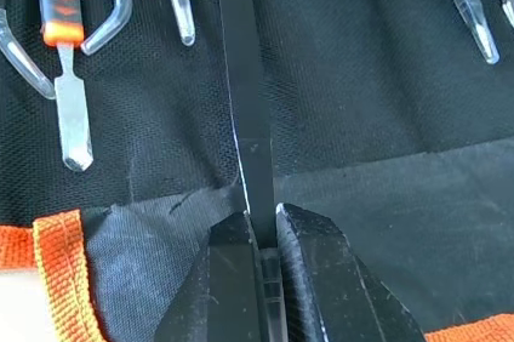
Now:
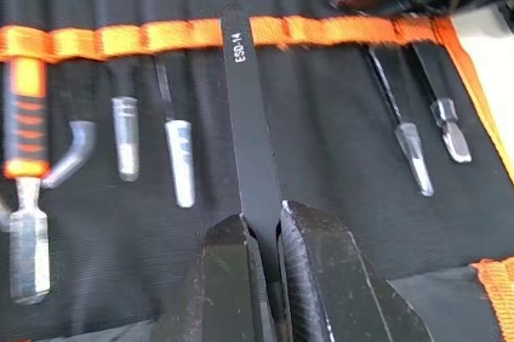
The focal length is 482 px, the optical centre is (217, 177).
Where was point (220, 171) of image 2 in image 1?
[272, 35]
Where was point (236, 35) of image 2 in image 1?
out of view
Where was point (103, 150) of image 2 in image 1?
[145, 14]
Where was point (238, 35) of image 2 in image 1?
out of view
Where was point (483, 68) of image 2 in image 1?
out of view
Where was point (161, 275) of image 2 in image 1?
[219, 142]
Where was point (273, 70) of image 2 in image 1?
out of view
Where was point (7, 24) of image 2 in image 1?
out of view
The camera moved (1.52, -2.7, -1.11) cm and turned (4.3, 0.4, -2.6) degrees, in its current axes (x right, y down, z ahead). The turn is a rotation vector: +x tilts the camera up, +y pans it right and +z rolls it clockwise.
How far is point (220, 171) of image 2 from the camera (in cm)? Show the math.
In image 1: (272, 35)
Lens distortion: small
Without the rotation = (272, 35) rotated by (-4.3, -0.4, 2.6) degrees = (273, 76)
Disparity in y = 76 - 171 = -95 px
Pixels from centre = 76 - 177 = -101 px
Depth = (focal length · move down - pixels from centre · move ahead) / disparity = (482 · (-2.7) - (-101) · (-1.11)) / (-95) = (-1301.4 - 112.11) / (-95) = -1413.51 / (-95) = 14.9 cm
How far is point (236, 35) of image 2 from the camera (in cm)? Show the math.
In image 1: out of view, so can't triangulate
Estimated depth ≈ 13.3 cm
